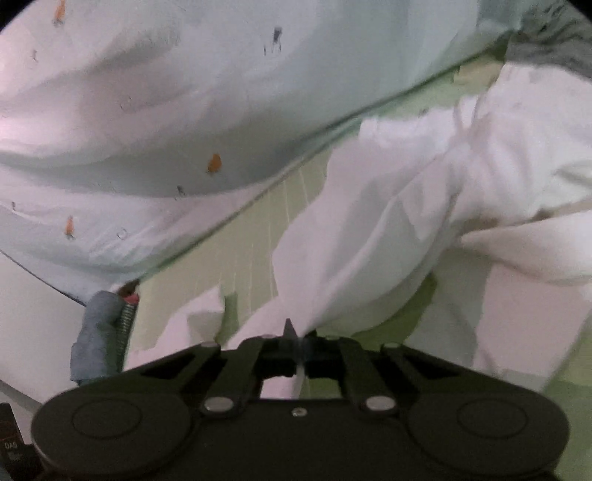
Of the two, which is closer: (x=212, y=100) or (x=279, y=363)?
(x=279, y=363)

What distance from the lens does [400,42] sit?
1.327 feet

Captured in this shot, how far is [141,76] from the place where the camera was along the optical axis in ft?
1.295

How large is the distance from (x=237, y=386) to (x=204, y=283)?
1.614 ft

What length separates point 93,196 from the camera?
585 mm

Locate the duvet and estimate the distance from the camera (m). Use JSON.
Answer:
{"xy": [185, 111], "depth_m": 0.467}

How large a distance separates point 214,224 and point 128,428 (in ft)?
2.090

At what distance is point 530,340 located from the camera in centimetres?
16.1

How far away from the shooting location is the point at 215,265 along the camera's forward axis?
533 millimetres

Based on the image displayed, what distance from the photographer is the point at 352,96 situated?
0.489m

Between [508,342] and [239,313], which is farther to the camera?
[239,313]

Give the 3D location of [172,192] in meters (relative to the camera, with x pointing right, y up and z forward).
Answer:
(-0.319, 0.155, 0.619)

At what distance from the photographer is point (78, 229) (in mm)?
619

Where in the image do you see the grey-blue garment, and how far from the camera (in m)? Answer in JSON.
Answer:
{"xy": [98, 329], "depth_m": 0.590}

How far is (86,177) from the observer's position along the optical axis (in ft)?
1.747

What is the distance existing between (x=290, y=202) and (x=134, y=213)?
0.447 meters

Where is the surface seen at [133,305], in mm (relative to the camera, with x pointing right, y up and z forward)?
(-497, -148, 696)

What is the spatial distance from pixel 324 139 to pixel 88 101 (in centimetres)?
54.6

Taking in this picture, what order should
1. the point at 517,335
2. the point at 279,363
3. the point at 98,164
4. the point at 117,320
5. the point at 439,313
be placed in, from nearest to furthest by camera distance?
the point at 279,363 → the point at 517,335 → the point at 439,313 → the point at 98,164 → the point at 117,320
